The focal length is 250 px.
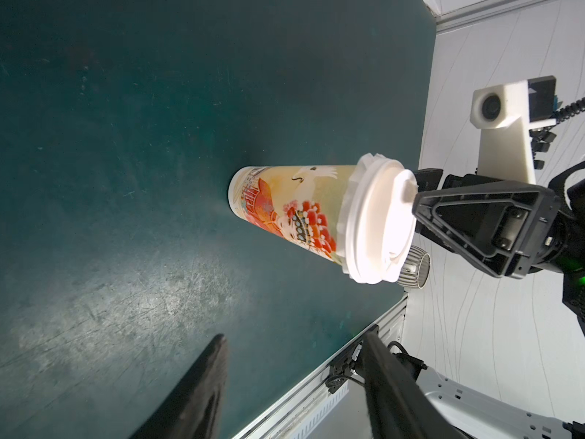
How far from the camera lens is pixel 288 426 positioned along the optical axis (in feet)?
1.41

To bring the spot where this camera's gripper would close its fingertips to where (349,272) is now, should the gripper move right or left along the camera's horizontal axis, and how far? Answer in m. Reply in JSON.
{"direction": "right", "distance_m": 0.037}

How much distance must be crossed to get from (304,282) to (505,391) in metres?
0.64

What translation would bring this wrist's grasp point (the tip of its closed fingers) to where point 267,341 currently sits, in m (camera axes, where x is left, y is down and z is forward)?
(0.037, 0.117, 0.266)

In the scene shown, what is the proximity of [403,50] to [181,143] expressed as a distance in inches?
19.29

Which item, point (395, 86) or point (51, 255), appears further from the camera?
point (395, 86)

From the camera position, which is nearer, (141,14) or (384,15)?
(141,14)

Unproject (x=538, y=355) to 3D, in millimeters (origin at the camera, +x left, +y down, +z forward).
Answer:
(-568, 293, 567)

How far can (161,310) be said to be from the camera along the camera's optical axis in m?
0.25

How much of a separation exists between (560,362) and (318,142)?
71.0 cm

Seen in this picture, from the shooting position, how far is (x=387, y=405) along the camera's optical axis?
0.08 metres

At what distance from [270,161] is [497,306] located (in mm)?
673

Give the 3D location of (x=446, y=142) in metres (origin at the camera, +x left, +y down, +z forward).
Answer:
(-0.400, -0.189, 0.630)

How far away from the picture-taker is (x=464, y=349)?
0.67 metres

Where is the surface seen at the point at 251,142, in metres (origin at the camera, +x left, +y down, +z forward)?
(0.048, -0.084, 0.283)

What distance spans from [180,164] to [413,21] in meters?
0.56

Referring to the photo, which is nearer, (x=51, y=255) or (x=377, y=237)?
(x=377, y=237)

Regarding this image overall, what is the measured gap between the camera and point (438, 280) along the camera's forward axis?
2.274ft

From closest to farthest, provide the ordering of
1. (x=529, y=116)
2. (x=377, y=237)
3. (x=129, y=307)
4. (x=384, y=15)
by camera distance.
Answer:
(x=377, y=237), (x=529, y=116), (x=129, y=307), (x=384, y=15)

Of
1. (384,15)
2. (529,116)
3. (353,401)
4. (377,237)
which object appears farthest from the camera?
(353,401)

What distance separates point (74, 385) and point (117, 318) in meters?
0.06

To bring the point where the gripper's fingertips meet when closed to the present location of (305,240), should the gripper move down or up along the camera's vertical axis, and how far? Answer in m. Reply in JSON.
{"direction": "up", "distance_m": 0.034}

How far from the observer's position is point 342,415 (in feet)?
1.85

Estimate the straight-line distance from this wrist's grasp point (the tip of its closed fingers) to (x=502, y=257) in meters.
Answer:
0.18

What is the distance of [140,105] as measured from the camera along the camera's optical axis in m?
0.20

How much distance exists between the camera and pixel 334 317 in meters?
0.48

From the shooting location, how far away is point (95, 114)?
18.6 centimetres
